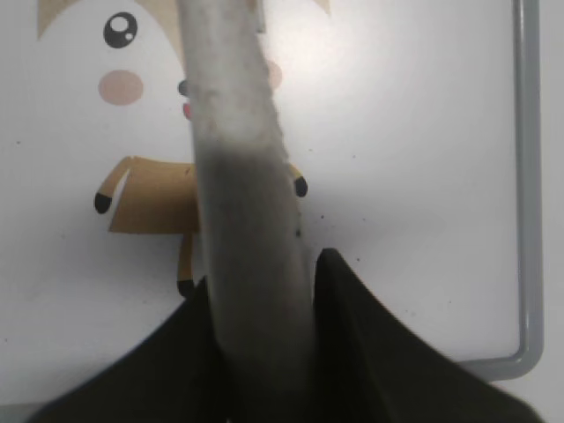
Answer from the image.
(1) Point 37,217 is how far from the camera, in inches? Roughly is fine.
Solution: 6 inches.
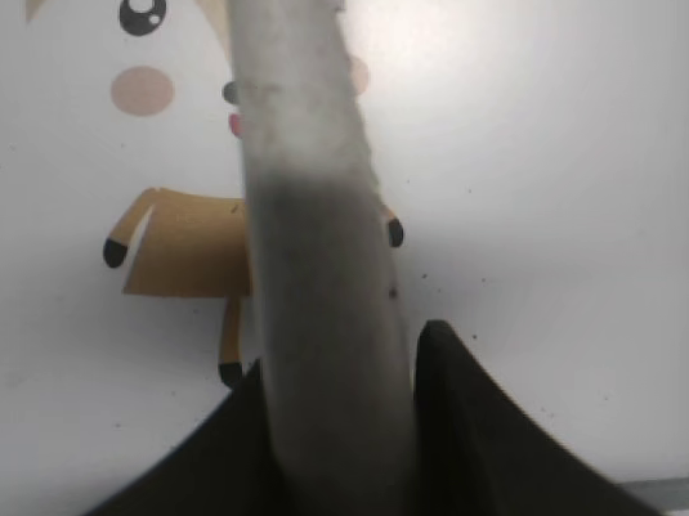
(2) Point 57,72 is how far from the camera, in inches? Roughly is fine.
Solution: 6 inches.
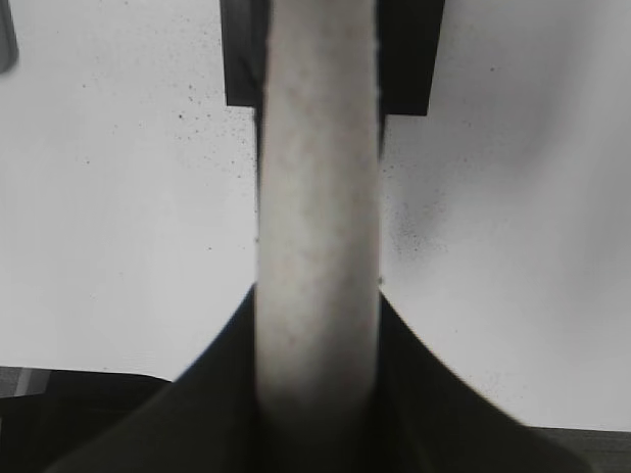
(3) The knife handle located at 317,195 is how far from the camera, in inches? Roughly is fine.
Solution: 3 inches.
